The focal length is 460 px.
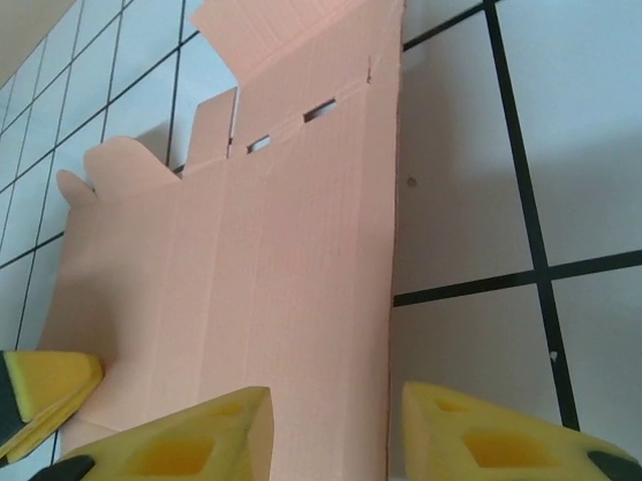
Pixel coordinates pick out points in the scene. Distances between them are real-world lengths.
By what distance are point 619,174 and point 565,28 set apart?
53 mm

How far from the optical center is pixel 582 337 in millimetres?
117

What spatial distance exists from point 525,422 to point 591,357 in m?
0.057

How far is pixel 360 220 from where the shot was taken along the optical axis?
0.553ft

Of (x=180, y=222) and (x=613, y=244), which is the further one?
(x=180, y=222)

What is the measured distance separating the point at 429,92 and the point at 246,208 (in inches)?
3.83

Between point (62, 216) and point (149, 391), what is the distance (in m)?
0.215

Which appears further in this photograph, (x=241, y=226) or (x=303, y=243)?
(x=241, y=226)

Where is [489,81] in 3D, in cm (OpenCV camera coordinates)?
(5.7, -5.4, 15.3)

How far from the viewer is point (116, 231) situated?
0.295m

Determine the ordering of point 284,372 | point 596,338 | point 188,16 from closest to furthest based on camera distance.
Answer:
point 596,338
point 284,372
point 188,16

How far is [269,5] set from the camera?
8.33 inches

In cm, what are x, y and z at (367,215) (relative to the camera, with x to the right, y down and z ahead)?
(1.7, -0.9, 16.7)

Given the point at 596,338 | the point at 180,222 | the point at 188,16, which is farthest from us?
the point at 188,16

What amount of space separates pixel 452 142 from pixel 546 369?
0.079 m

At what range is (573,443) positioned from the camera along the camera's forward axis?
6.5 cm

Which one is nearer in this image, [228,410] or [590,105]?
[228,410]

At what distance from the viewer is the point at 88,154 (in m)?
0.293

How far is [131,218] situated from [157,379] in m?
0.110

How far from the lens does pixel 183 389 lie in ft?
0.695

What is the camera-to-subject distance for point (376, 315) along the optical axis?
15.2cm

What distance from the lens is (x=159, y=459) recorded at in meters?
0.072

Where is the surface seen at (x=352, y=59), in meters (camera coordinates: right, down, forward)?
(0.013, -0.077, 0.193)
